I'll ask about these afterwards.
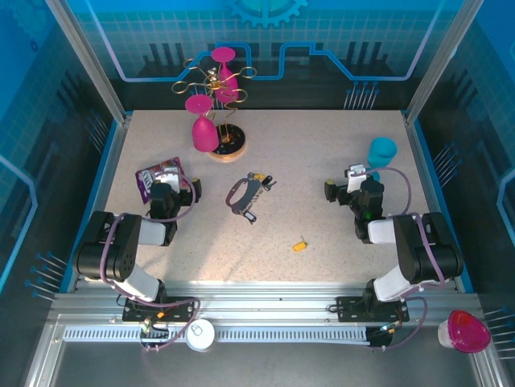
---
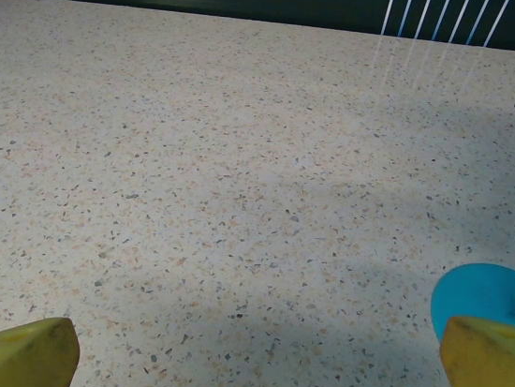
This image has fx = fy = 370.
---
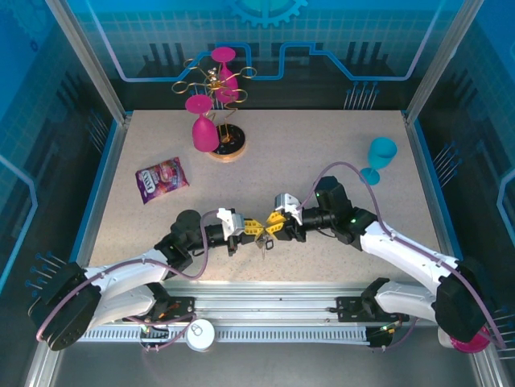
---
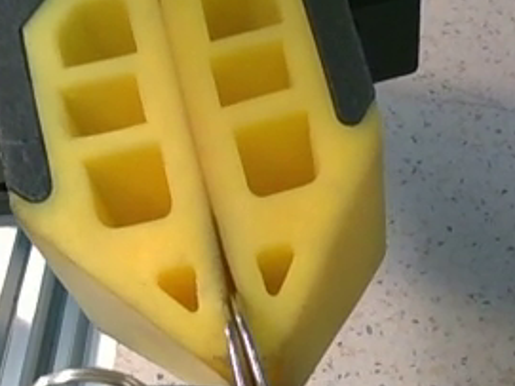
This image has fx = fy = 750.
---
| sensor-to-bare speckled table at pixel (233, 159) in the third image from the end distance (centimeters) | 25.5 |
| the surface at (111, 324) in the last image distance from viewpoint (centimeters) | 10.5 |
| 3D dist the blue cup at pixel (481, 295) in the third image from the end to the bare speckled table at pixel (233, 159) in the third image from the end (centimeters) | 16.7 |
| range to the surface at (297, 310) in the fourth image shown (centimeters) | 9.5 |
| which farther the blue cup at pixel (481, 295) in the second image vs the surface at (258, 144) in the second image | surface at (258, 144) in the second image |
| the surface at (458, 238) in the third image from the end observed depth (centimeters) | 21.6 |
